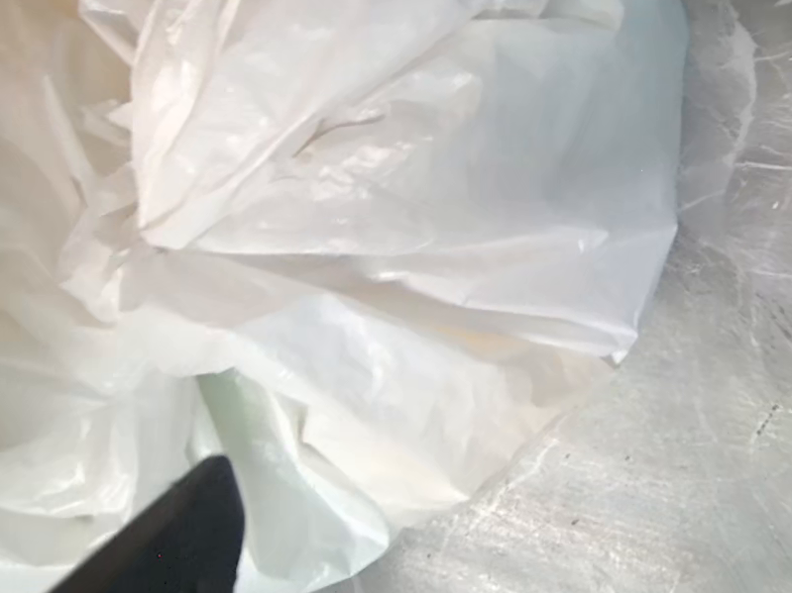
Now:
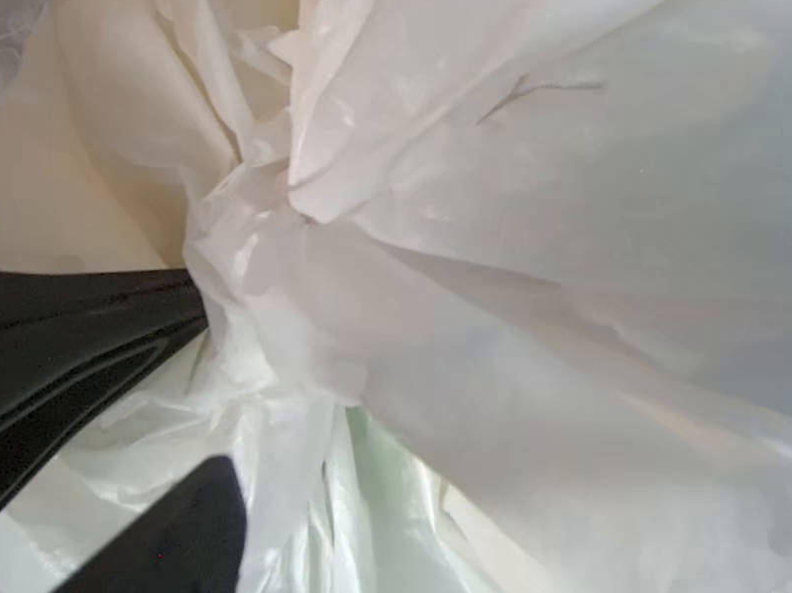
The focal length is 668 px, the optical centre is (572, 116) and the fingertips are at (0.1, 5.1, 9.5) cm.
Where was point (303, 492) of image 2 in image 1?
[176, 459]
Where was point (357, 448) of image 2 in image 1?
[216, 415]
